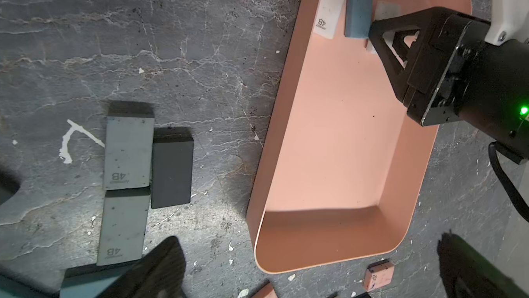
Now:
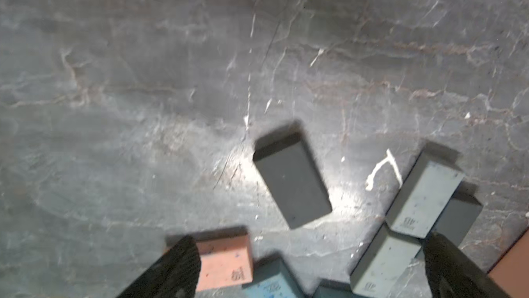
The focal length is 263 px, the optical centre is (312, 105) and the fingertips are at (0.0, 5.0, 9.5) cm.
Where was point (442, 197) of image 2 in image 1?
[142, 144]
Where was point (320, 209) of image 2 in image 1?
out of view
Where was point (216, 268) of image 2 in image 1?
out of view
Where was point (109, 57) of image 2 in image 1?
out of view
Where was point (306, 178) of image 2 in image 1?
out of view
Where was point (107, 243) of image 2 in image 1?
out of view
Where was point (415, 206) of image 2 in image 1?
[116, 160]
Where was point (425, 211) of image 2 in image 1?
[131, 162]
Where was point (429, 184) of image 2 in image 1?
[119, 137]
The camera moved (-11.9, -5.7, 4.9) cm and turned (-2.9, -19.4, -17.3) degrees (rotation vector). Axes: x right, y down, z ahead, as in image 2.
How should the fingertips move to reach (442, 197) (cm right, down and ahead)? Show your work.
Match in image 1: (142, 144)
Lens distortion: small
Without the rotation = (142, 144) rotated by (2.9, 19.4, 17.3) degrees = (247, 93)
Disparity in x = 247 − 442 = -195 px
Pixels from centre = 247 − 312 = -65 px
Depth = (focal length × move right − pixels from centre × move ahead) / disparity = (263 × (-11.9) − (-65) × 4.9) / (-195) = (-3129.7 − (-318.5)) / (-195) = -2811.2 / (-195) = 14.4 cm
Right of the camera ≈ 7.2 cm
Down from the camera ≈ 4.7 cm
Offset = (right, down, depth) − fingertips = (7.2, 4.7, 14.4) − (0.0, 5.0, 9.5) = (7.2, -0.3, 4.9) cm
Between the fingers? no
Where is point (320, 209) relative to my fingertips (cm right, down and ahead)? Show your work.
Match in image 1: out of view, so can't triangulate
Estimated depth ≈ 13.5 cm
Right of the camera ≈ 0.4 cm
Down from the camera ≈ 5.0 cm
Offset = (right, down, depth) − fingertips = (0.4, 5.0, 13.5) − (0.0, 5.0, 9.5) = (0.4, 0.0, 4.0) cm
Between the fingers? no
